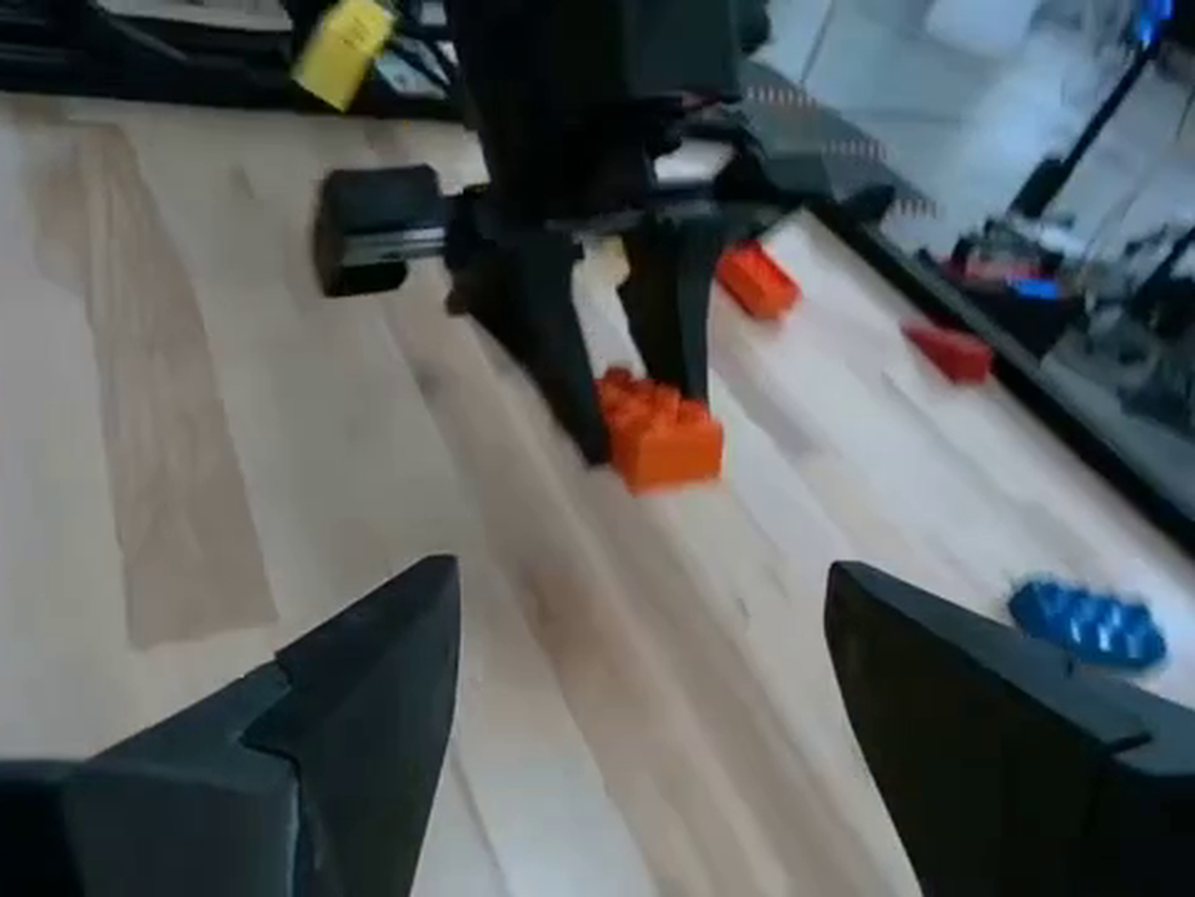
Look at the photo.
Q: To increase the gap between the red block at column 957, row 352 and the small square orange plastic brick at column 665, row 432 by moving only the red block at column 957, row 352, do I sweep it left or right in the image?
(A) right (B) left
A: A
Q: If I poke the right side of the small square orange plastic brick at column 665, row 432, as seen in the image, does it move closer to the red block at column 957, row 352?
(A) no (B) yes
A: A
